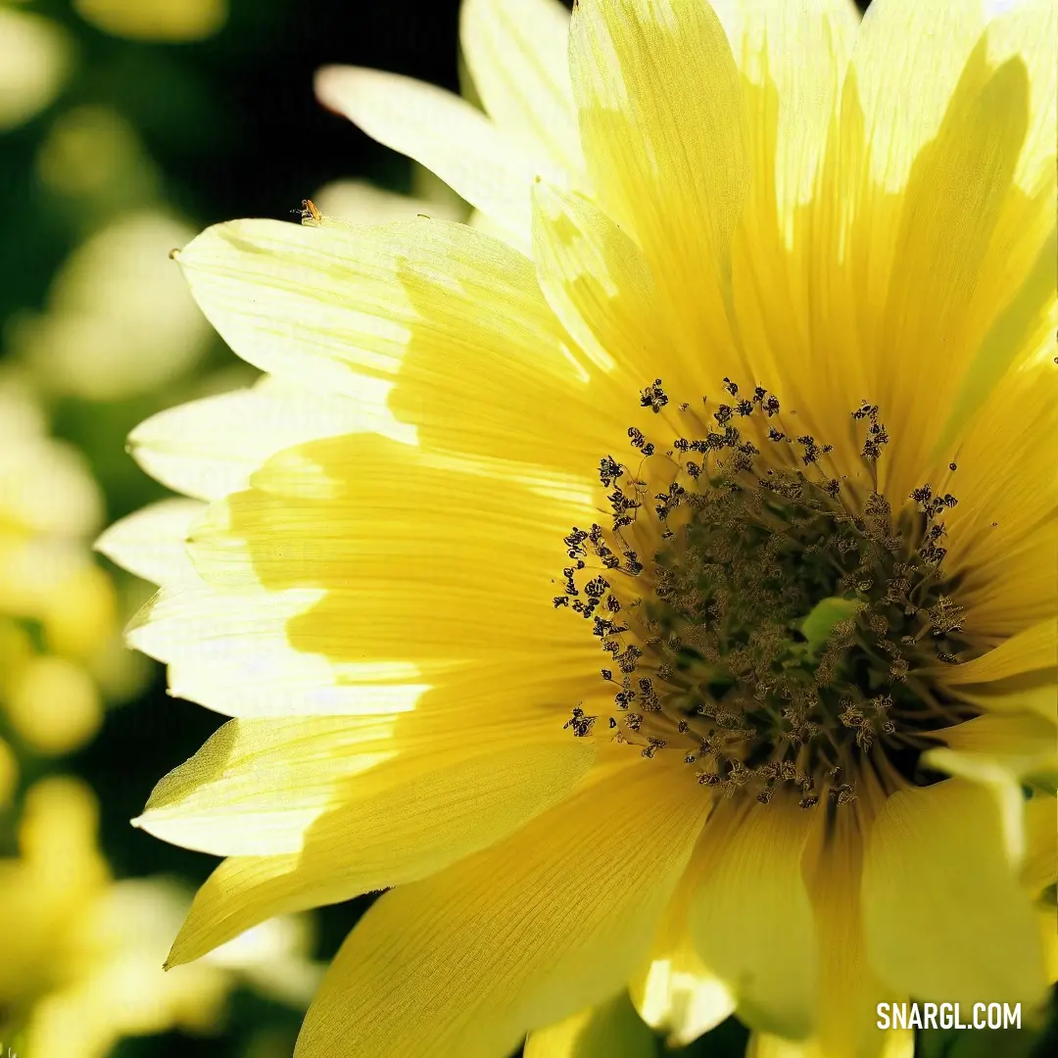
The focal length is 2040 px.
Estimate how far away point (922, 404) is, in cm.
13.3
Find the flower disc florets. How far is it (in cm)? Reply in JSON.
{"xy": [766, 604], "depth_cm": 14.2}
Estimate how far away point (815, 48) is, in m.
0.124
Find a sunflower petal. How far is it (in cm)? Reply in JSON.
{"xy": [409, 330], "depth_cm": 13.4}
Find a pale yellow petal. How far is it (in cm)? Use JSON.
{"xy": [317, 772], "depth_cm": 13.2}
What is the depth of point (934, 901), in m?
0.110
